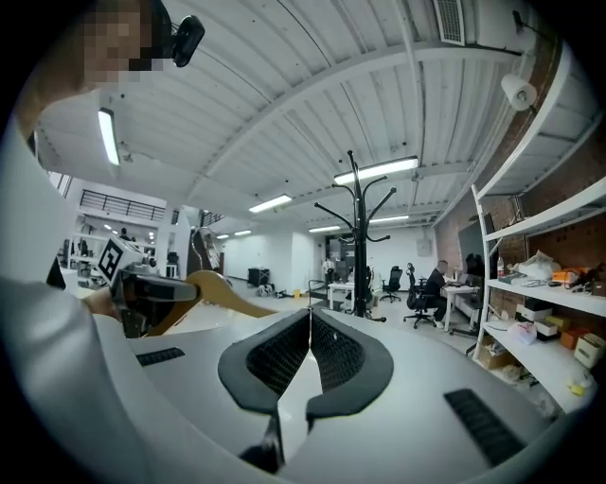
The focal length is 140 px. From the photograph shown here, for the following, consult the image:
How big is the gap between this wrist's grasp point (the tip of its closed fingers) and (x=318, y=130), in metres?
2.105

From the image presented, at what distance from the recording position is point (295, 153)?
2.041m

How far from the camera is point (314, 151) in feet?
6.538

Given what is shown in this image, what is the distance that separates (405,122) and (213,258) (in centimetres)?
685.7

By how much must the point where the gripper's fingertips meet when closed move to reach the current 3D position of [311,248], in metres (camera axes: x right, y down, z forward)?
(0.108, 0.235, 5.217)

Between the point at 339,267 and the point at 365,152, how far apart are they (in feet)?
8.304

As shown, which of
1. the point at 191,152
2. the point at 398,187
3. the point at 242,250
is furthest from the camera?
the point at 242,250

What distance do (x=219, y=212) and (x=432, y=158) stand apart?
514.4 cm

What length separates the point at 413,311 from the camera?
2.870 metres

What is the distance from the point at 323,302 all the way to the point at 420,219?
4325 millimetres

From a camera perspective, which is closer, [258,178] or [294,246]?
[258,178]

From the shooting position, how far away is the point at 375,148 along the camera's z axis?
181.3 cm

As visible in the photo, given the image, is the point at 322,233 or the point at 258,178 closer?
the point at 258,178

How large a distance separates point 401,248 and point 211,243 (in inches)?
293.28

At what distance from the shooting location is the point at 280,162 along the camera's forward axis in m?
2.244

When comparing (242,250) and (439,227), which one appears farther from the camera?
(242,250)

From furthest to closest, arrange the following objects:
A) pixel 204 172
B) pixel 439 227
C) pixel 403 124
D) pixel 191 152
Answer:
pixel 439 227 > pixel 204 172 > pixel 191 152 > pixel 403 124

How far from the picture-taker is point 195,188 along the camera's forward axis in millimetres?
2511

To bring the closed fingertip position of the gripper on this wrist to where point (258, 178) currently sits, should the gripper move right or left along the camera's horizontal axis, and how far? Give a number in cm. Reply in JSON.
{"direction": "left", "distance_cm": 102.3}

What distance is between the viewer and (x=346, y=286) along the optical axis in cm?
287.7

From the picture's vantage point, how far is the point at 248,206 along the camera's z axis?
4.173 metres

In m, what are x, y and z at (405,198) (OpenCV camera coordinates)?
(2.596, -1.136, 3.308)

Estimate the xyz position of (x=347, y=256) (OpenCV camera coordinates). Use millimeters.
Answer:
(1469, 617, 5307)

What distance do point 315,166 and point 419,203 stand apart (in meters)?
3.388

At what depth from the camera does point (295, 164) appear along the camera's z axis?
232.9 cm

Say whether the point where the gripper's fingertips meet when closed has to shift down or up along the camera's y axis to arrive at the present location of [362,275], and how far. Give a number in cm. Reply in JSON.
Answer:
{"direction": "down", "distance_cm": 9.2}

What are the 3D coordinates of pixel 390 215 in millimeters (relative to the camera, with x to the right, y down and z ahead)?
(2529, -785, 4019)
